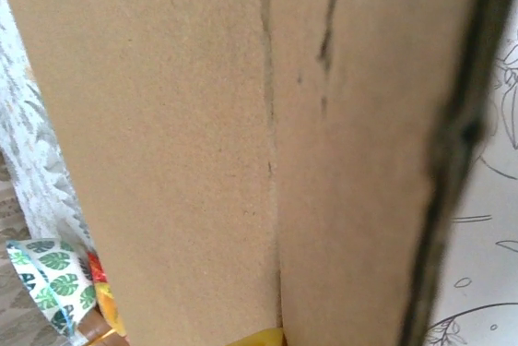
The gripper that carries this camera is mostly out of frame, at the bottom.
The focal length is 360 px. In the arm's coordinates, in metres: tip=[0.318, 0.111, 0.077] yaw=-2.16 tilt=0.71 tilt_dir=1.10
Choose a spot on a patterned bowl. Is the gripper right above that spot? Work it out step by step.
Patterned bowl: at (56, 277)
Spot straight below the gripper: (409, 236)
Offset right in the picture: about -0.312 m
Offset up in the picture: about -0.148 m
Picture right, in the arm's axes = (cos(yaw), sin(yaw)) = (cos(-2.16), sin(-2.16)) = (-0.556, -0.831)
Picture up, in the arm's axes = (-sin(yaw), cos(yaw)) = (0.831, -0.556)
Move = offset right * picture right + offset up * picture up = -0.312 * (-0.556, -0.831) + (-0.148) * (0.831, -0.556) = (0.050, 0.342) m
Goal = tip + move = (0.318, 0.111) + (0.050, 0.342) = (0.368, 0.453) m
Length of the move = sqrt(0.050^2 + 0.342^2) = 0.346 m
Lined up (within 0.02 m)? 0.346 >= 0.02, so no
